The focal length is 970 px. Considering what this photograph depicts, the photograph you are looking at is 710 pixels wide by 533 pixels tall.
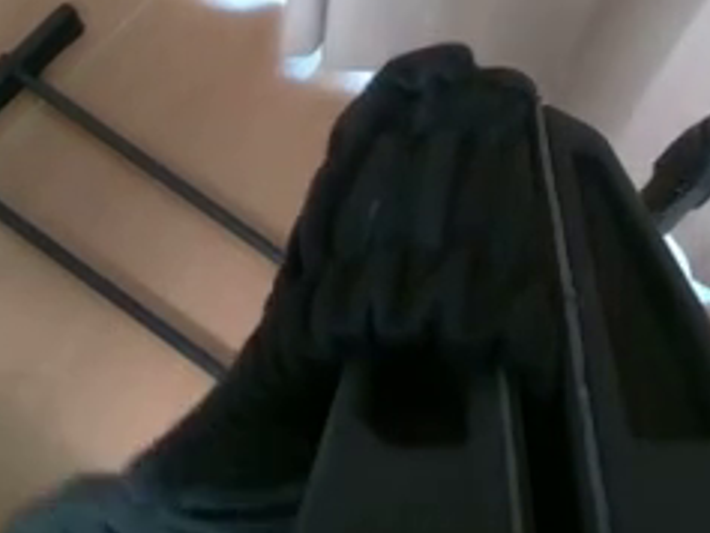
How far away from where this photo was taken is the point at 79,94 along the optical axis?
136.5 cm

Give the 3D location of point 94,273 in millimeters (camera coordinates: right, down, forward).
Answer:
(-321, 7, 1269)

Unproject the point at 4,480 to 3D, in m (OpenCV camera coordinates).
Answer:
(-0.397, 0.243, 1.188)

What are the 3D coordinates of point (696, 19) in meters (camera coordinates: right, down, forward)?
(0.352, -0.253, 0.963)

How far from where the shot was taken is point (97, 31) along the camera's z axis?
55.12 inches

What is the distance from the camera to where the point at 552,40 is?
1172 millimetres

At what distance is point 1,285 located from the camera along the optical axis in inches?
49.63

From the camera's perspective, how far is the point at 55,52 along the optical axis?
137.6cm

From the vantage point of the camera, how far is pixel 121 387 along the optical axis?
4.049ft

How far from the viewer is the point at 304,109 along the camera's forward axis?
1.39 metres

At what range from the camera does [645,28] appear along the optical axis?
40.95 inches

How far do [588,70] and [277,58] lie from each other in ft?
1.52

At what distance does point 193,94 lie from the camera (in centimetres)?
137.9

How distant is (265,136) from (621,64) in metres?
0.51

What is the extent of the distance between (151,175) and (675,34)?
0.70 m
